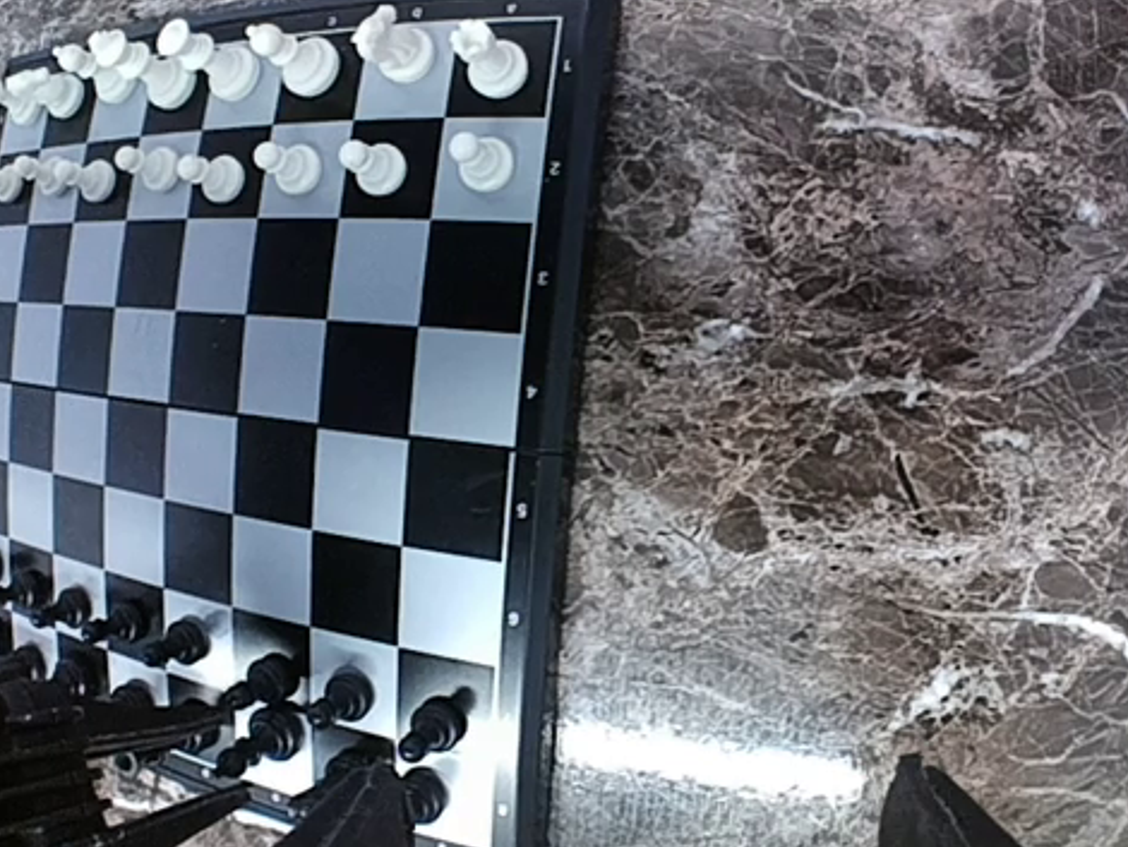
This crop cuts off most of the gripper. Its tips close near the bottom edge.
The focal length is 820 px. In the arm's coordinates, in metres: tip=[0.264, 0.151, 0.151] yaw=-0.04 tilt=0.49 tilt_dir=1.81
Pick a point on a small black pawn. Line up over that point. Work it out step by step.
Small black pawn: at (346, 694)
Where the gripper would land: (718, 587)
Offset right in the picture ~ -0.111 m
Offset up in the picture ~ -0.035 m
Picture right, in the arm's axes = (cos(yaw), sin(yaw)) = (cos(-0.04), sin(-0.04)) = (0.999, -0.040)
Picture up, in the arm's axes = (-sin(yaw), cos(yaw)) = (0.040, 0.999)
Move = offset right * picture right + offset up * picture up = -0.111 * (0.999, -0.040) + (-0.035) * (0.040, 0.999) = (-0.112, -0.031) m
Target = tip + move = (0.264, 0.151) + (-0.112, -0.031) = (0.152, 0.120) m
Distance to move = sqrt((-0.112)**2 + (-0.031)**2) = 0.116 m
Lined up to begin with (within 0.02 m)? 0.116 >= 0.02, so no
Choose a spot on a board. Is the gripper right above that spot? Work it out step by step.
Board: at (272, 418)
Where the gripper would land: (718, 587)
Offset right in the picture ~ -0.137 m
Offset up in the picture ~ 0.050 m
Picture right, in the arm's axes = (cos(yaw), sin(yaw)) = (cos(-0.04), sin(-0.04)) = (0.999, -0.040)
Picture up, in the arm's axes = (-sin(yaw), cos(yaw)) = (0.040, 0.999)
Move = offset right * picture right + offset up * picture up = -0.137 * (0.999, -0.040) + 0.050 * (0.040, 0.999) = (-0.135, 0.055) m
Target = tip + move = (0.264, 0.151) + (-0.135, 0.055) = (0.129, 0.206) m
Distance to move = sqrt((-0.135)**2 + 0.055**2) = 0.146 m
Lined up (within 0.02 m)? 0.146 >= 0.02, so no
